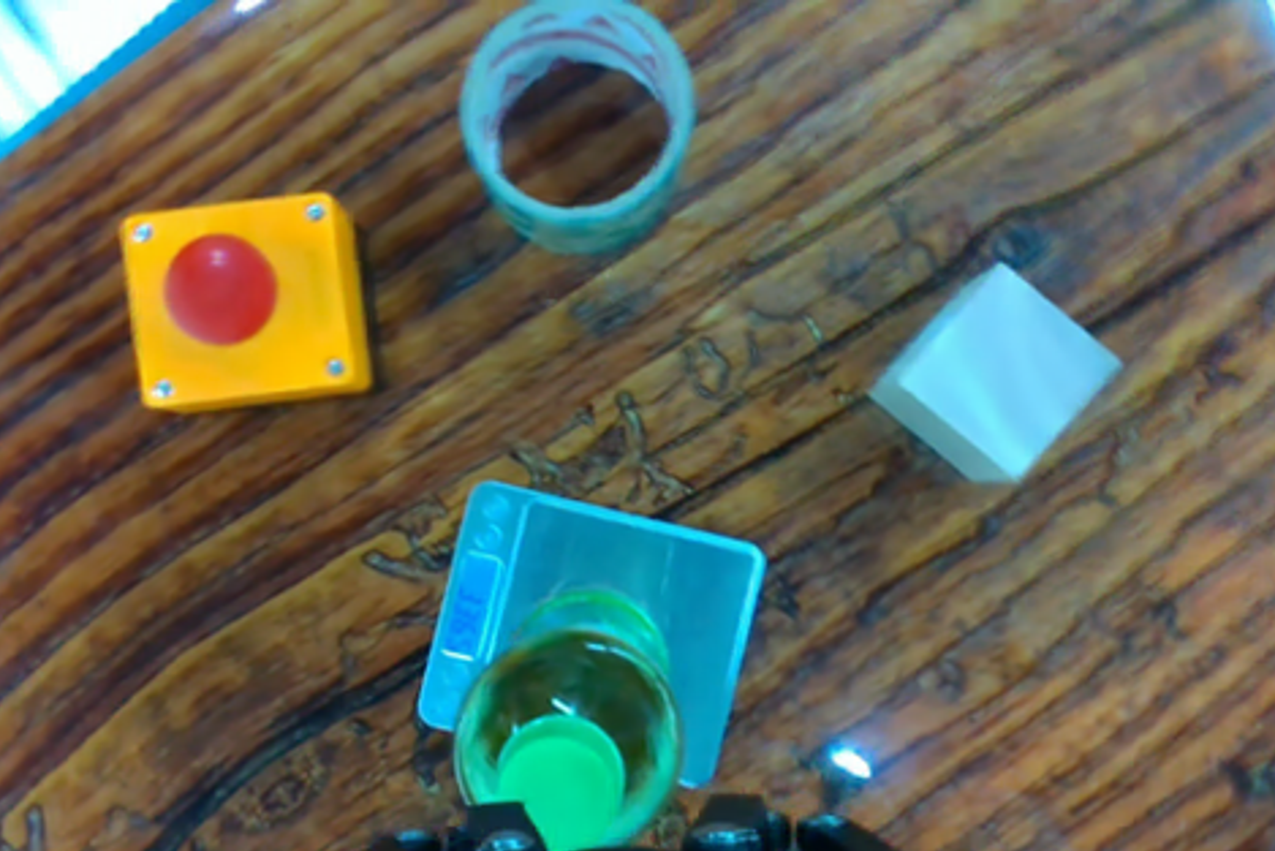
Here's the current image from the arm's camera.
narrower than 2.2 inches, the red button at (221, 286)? Yes.
